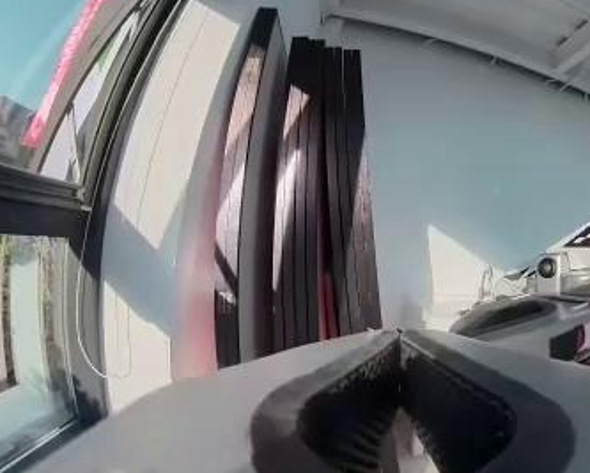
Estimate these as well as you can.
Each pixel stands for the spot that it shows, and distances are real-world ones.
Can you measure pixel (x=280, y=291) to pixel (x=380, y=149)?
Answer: 1.158 m
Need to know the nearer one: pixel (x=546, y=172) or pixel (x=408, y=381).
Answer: pixel (x=408, y=381)
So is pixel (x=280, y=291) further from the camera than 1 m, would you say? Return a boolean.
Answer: false
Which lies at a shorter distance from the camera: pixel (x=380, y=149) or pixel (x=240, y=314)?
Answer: pixel (x=240, y=314)
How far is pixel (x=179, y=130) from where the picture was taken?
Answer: 0.659 m
